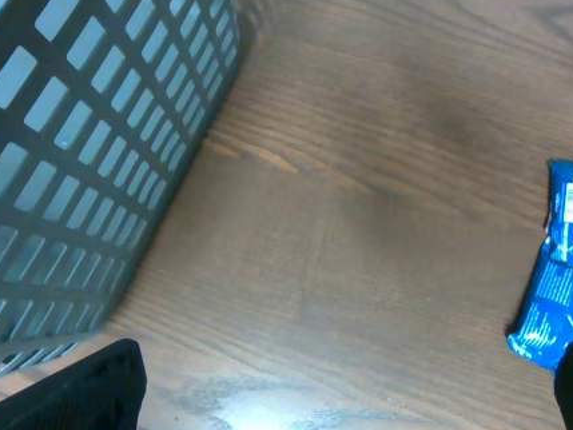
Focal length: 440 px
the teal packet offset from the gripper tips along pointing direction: 247mm
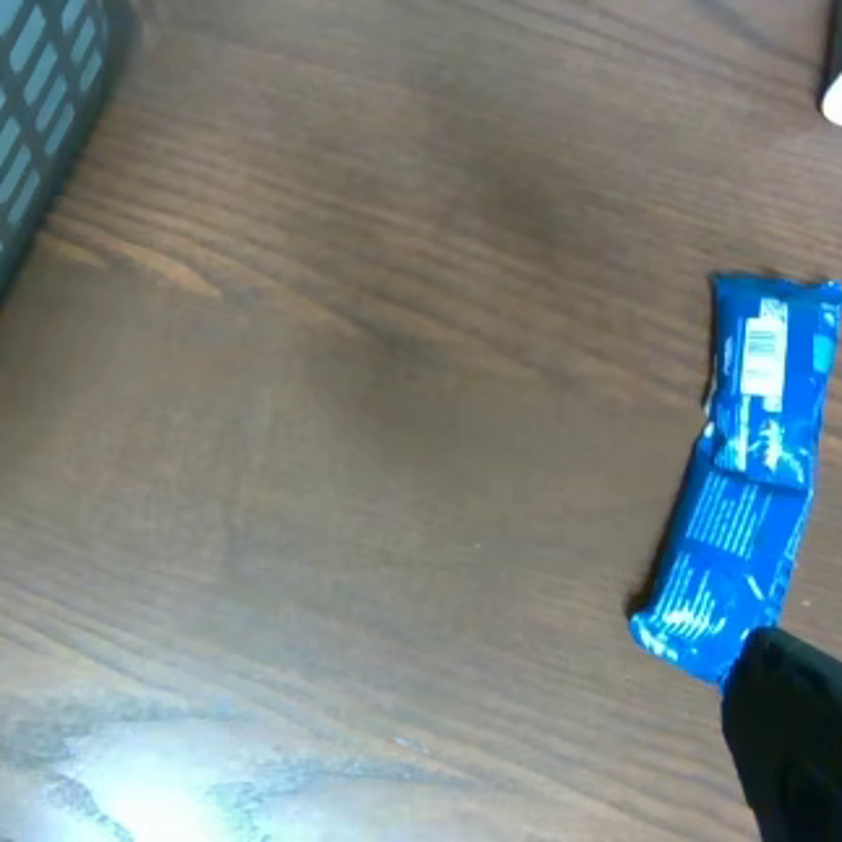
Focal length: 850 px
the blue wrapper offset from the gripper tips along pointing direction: 245mm
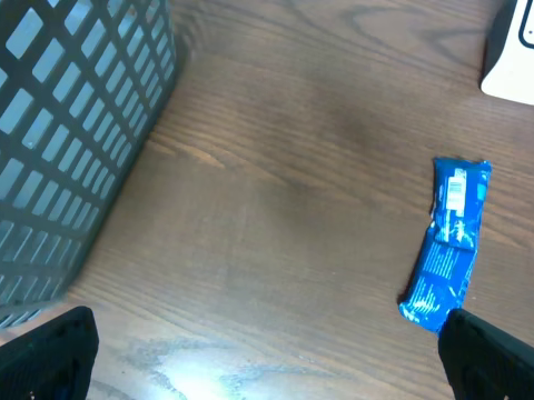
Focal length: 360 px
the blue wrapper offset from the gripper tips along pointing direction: 245mm
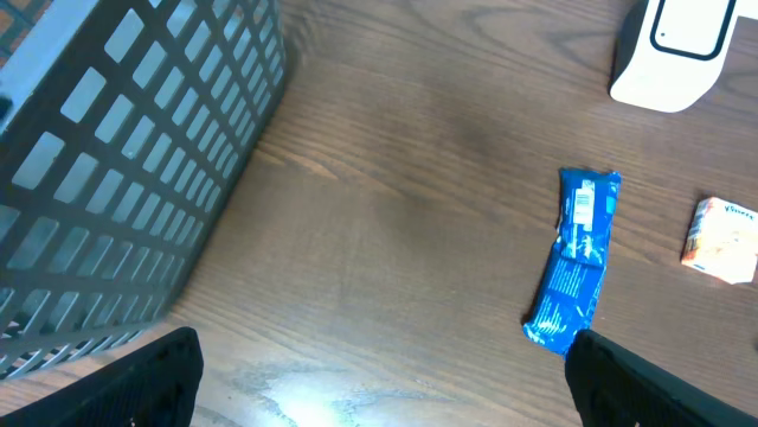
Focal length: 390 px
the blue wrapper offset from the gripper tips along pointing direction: 239mm
